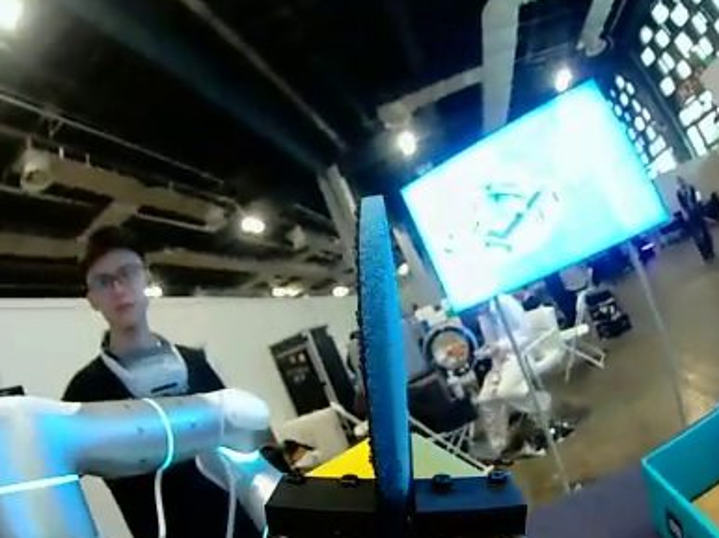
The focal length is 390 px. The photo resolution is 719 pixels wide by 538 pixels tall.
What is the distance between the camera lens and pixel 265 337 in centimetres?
532.7

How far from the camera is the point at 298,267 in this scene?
6.623m

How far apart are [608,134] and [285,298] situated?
5384 millimetres

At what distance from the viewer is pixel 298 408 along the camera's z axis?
5048 millimetres

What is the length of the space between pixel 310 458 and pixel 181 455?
13.747 ft

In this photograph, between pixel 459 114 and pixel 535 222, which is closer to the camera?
pixel 535 222

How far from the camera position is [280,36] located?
4159mm

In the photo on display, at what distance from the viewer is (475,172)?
1586mm

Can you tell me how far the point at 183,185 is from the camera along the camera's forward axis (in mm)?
4905

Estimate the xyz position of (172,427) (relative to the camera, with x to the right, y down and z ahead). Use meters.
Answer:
(-0.257, 0.206, 0.454)

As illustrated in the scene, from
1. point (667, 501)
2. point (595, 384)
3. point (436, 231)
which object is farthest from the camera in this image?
point (595, 384)

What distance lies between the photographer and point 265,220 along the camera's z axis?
6.045m

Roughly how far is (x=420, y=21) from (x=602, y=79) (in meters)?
3.579

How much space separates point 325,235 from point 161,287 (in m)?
3.009

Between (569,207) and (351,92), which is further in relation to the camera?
(351,92)

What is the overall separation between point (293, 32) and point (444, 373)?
4226 mm

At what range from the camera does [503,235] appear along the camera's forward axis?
1555mm

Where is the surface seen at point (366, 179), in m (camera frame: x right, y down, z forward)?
(0.094, -1.493, 6.446)

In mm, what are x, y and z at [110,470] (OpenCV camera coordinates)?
(-304, 229, 353)

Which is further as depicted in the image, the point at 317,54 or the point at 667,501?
the point at 317,54

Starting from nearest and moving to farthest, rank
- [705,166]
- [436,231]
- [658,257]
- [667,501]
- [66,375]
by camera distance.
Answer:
[667,501]
[436,231]
[66,375]
[705,166]
[658,257]

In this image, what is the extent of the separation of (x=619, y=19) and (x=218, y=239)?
7696 millimetres

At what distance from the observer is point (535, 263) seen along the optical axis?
1483 mm
